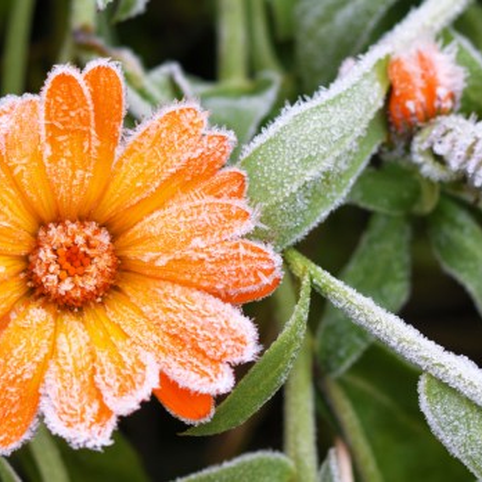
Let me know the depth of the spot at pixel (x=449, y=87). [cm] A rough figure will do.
Around 23 cm

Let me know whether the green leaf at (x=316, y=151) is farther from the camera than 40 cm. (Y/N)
N

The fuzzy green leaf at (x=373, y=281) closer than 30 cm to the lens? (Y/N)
Y

